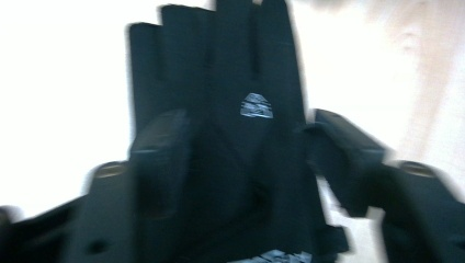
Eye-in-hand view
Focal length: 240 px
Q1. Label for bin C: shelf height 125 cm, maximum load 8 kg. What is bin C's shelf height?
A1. 125 cm

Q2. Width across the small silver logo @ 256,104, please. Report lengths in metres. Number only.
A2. 0.018

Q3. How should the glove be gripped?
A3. Pinch a fold of the fabric gently between the jaws and lift slowly.

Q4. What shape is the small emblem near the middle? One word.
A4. Semicircle

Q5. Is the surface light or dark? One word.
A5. Light

